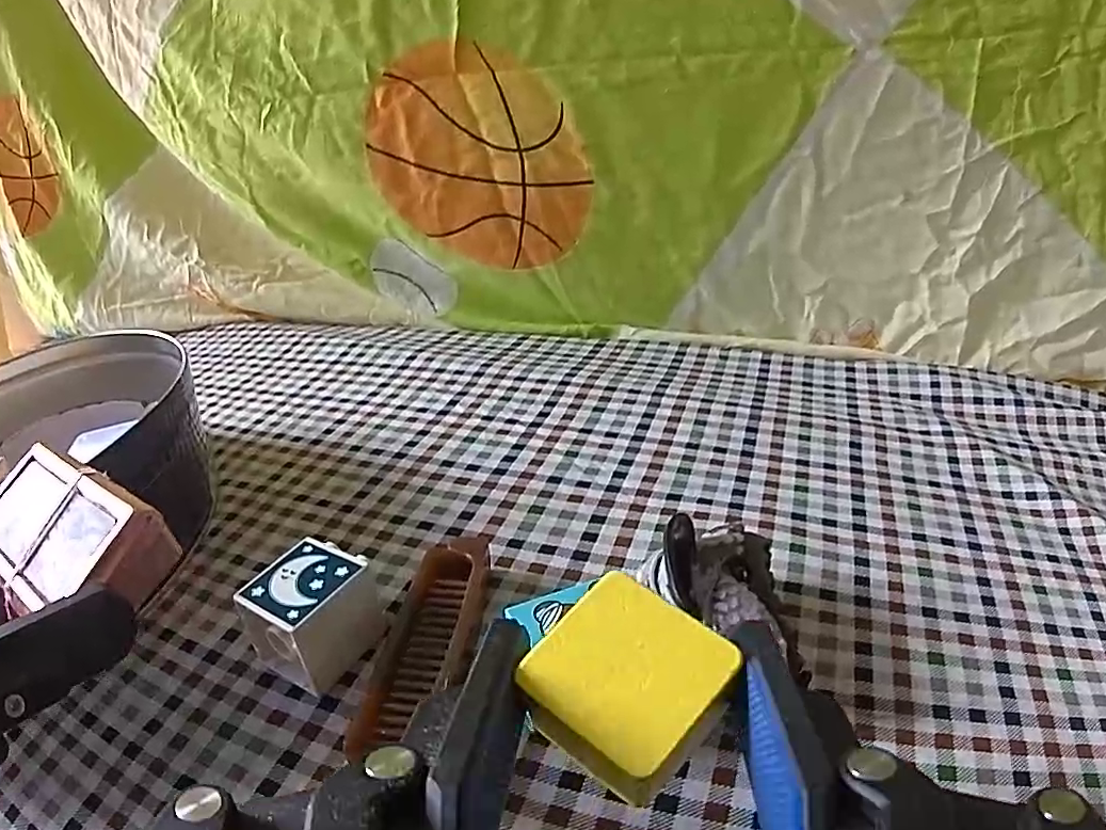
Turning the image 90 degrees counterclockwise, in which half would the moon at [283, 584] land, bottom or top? Bottom
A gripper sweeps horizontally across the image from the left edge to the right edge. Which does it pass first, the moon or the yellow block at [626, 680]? The moon
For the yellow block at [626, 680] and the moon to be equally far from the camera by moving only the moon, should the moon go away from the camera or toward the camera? Toward the camera
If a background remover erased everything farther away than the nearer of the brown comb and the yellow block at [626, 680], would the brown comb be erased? Yes
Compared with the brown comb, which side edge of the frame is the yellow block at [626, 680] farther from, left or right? Left
